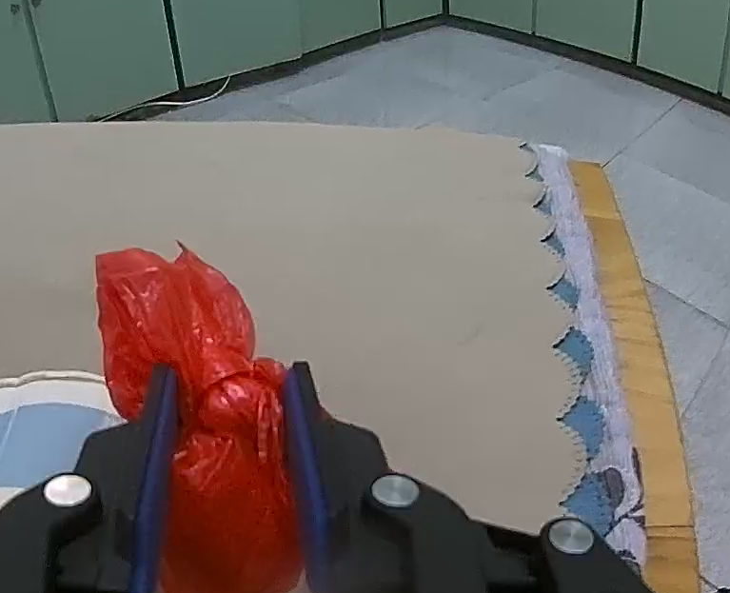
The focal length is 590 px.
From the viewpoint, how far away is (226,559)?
0.10 metres

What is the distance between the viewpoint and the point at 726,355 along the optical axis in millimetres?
909

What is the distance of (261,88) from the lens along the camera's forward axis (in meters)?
1.85

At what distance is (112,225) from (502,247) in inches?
8.78

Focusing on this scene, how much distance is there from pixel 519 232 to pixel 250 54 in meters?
1.75

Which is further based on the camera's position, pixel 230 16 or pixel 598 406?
pixel 230 16

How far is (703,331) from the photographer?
3.142 feet

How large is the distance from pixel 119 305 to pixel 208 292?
22 mm

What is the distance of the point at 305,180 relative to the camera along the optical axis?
0.36 meters

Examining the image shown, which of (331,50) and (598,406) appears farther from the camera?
(331,50)

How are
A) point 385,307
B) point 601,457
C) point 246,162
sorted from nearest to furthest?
point 601,457
point 385,307
point 246,162

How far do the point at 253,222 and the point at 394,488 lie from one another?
10.23 inches

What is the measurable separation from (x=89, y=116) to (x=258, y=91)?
1.858ft

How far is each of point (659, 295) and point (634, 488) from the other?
96.9cm

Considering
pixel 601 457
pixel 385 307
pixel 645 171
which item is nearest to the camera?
pixel 601 457

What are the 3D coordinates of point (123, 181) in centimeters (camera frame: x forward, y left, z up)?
(36.2, 16.1, 7.7)

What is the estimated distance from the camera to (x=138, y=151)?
15.55 inches

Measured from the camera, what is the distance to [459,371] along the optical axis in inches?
9.35

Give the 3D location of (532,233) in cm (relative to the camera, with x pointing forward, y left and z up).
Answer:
(30.7, -9.2, 3.2)

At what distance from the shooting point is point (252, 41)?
1792 mm

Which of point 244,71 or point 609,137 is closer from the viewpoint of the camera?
point 609,137

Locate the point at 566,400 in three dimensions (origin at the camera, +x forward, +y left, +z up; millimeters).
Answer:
(223, -82, -42)

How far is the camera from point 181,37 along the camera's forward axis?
63.29 inches
